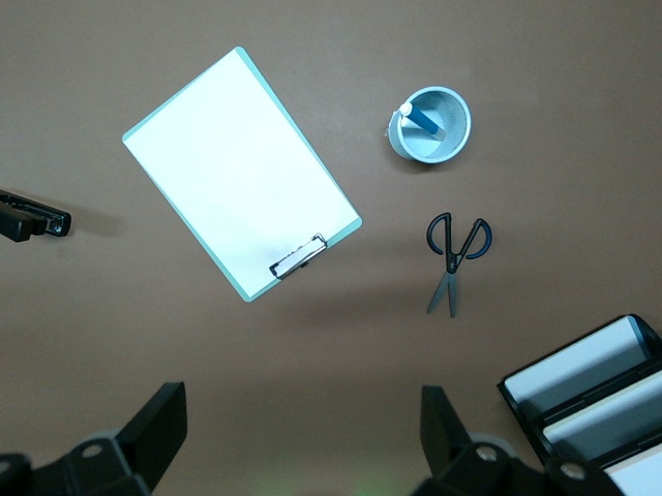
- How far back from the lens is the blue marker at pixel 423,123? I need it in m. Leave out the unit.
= 0.506
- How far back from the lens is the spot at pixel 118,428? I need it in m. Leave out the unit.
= 0.673
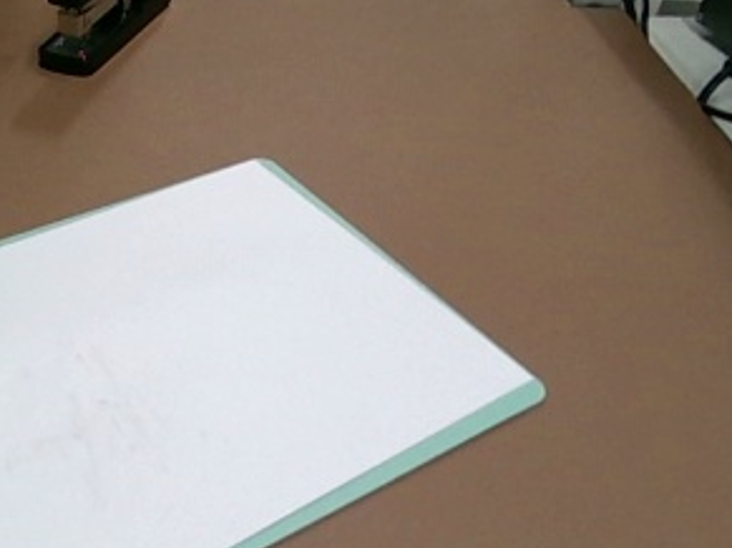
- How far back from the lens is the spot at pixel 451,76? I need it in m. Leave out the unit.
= 0.669
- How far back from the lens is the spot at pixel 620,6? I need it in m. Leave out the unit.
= 0.796
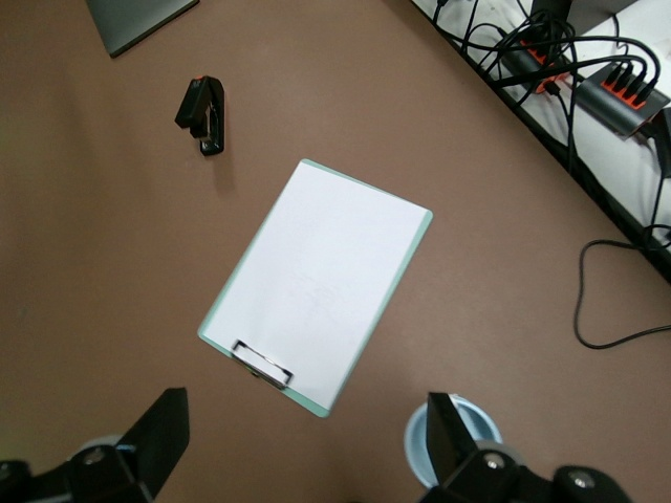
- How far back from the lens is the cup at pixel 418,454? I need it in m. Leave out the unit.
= 0.418
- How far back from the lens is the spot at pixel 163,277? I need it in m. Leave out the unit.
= 0.628
